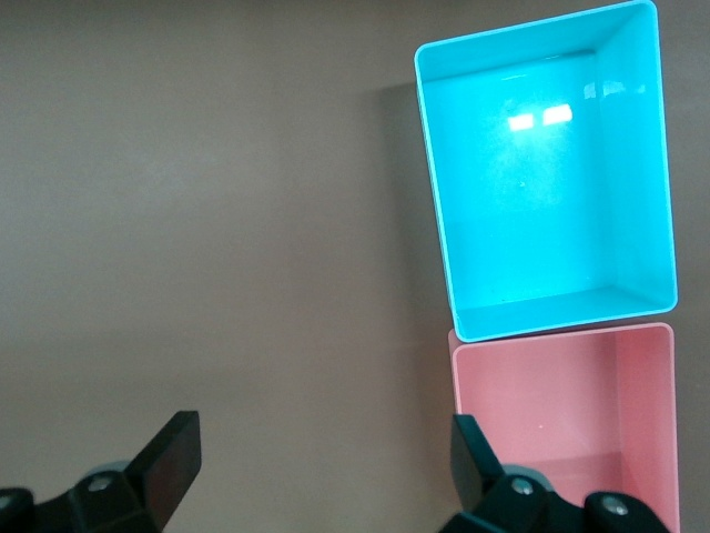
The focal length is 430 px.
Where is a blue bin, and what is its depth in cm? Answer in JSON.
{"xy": [544, 110], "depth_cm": 53.7}
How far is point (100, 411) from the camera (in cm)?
63.0
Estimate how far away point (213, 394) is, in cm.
61.5
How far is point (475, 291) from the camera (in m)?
0.574
